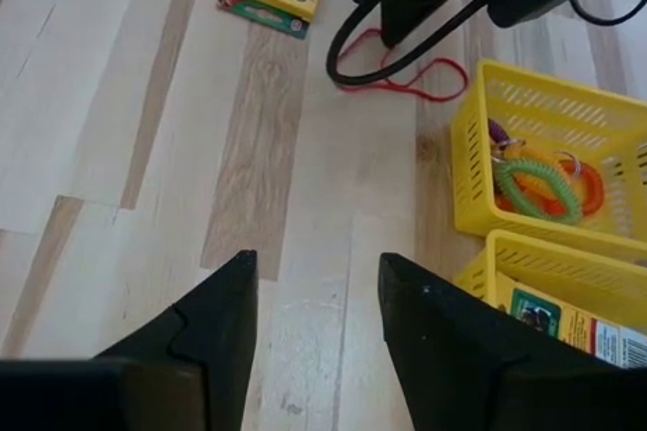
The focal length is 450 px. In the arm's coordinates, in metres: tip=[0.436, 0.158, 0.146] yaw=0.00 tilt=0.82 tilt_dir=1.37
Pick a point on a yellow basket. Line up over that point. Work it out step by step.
Yellow basket: pixel (573, 119)
Spot straight below the gripper: (238, 346)
Offset right in the picture ≈ 0.234 m
Offset up in the picture ≈ 0.159 m
Picture right, in the arm's axes = (cos(yaw), sin(yaw)) = (cos(0.00), sin(0.00)) = (1.000, 0.000)
Picture up, in the arm's axes = (-sin(yaw), cos(yaw)) = (0.000, 1.000)
Move = offset right × picture right + offset up × picture up = 0.234 × (1.000, 0.000) + 0.159 × (0.000, 1.000) = (0.234, 0.159) m
New position = tip + move = (0.436, 0.158) + (0.234, 0.159) = (0.670, 0.317) m
Distance to move = √(0.234² + 0.159²) = 0.283 m
Lined up before the move (within 0.02 m)? 0.283 ≥ 0.02, so no
